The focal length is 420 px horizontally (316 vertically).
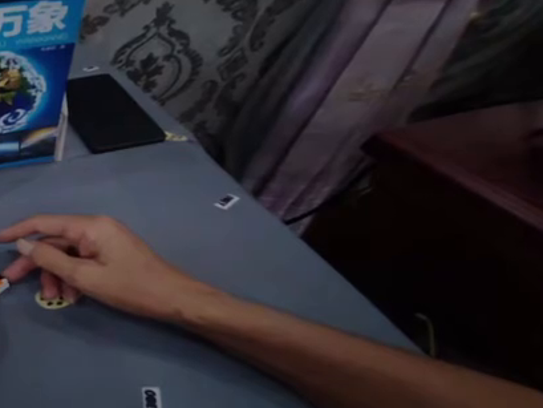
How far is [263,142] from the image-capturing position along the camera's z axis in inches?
42.09

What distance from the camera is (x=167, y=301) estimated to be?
0.251 m

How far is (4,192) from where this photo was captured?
1.098 feet

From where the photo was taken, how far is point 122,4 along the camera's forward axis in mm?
649

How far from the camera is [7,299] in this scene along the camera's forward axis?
264 millimetres

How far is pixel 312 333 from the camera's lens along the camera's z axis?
0.920 feet

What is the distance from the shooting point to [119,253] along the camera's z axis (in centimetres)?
25.4

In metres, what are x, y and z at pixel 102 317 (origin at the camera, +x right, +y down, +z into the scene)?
(-0.092, 0.104, 0.289)

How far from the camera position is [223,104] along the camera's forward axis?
1016mm

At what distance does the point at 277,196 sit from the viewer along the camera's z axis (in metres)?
1.176
